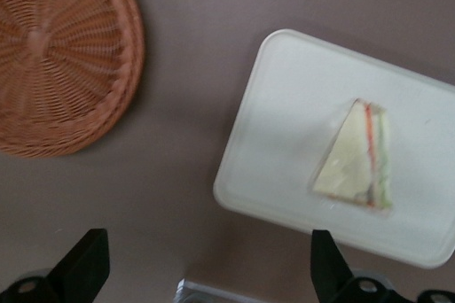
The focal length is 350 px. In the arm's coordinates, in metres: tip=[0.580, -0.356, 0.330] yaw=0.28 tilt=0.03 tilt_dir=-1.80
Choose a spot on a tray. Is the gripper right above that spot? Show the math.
Tray: pixel (289, 101)
Where the gripper would land: (231, 116)
Gap right in the picture ~ 0.080 m
Gap up in the picture ~ 0.021 m
Picture right, in the arm's axes = (cos(yaw), sin(yaw)) = (cos(0.28), sin(0.28)) = (0.961, 0.276)
Picture up, in the arm's axes = (-sin(yaw), cos(yaw)) = (-0.276, 0.961)
Move = gap right * picture right + gap up * picture up = 0.080 * (0.961, 0.276) + 0.021 * (-0.276, 0.961) = (0.071, 0.042) m
New position = tip + move = (0.580, -0.356) + (0.071, 0.042) = (0.651, -0.314) m
Length of the move = sqrt(0.071**2 + 0.042**2) = 0.082 m
Lined up (within 0.02 m)? 0.082 >= 0.02, so no
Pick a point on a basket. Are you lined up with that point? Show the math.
Basket: pixel (36, 39)
Where the gripper would land: (231, 116)
Gap right in the picture ~ -0.257 m
Gap up in the picture ~ 0.108 m
Picture right, in the arm's axes = (cos(yaw), sin(yaw)) = (cos(0.28), sin(0.28)) = (0.961, 0.276)
Picture up, in the arm's axes = (-sin(yaw), cos(yaw)) = (-0.276, 0.961)
Move = gap right * picture right + gap up * picture up = -0.257 * (0.961, 0.276) + 0.108 * (-0.276, 0.961) = (-0.277, 0.033) m
New position = tip + move = (0.580, -0.356) + (-0.277, 0.033) = (0.303, -0.323) m
Length of the move = sqrt((-0.277)**2 + 0.033**2) = 0.279 m
Lined up (within 0.02 m)? 0.279 >= 0.02, so no
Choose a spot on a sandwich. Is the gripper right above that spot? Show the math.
Sandwich: pixel (363, 159)
Where the gripper would land: (231, 116)
Gap right in the picture ~ 0.186 m
Gap up in the picture ~ -0.063 m
Picture right, in the arm's axes = (cos(yaw), sin(yaw)) = (cos(0.28), sin(0.28)) = (0.961, 0.276)
Picture up, in the arm's axes = (-sin(yaw), cos(yaw)) = (-0.276, 0.961)
Move = gap right * picture right + gap up * picture up = 0.186 * (0.961, 0.276) + (-0.063) * (-0.276, 0.961) = (0.196, -0.009) m
New position = tip + move = (0.580, -0.356) + (0.196, -0.009) = (0.776, -0.365) m
Length of the move = sqrt(0.196**2 + (-0.009)**2) = 0.196 m
Lined up (within 0.02 m)? 0.196 >= 0.02, so no
